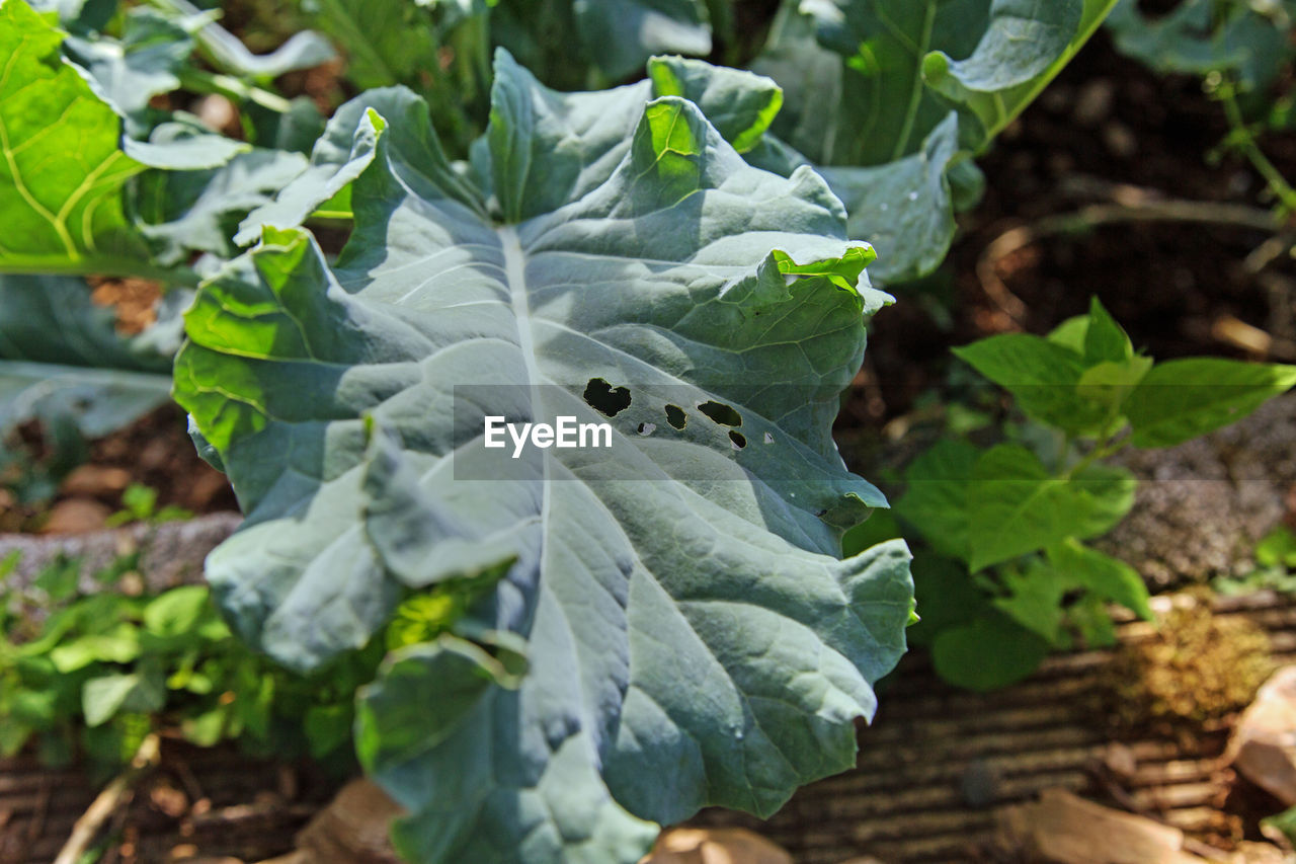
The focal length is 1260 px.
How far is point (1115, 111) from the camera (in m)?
0.86
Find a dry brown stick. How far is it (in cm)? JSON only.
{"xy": [1106, 218], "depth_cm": 79.7}
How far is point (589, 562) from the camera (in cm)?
41.0
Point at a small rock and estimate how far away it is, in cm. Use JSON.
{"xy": [351, 828], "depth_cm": 55.7}
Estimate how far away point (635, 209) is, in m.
0.48
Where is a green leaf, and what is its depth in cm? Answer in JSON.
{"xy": [1038, 504], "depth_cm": 53.4}
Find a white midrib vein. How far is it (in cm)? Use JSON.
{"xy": [527, 345], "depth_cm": 46.1}
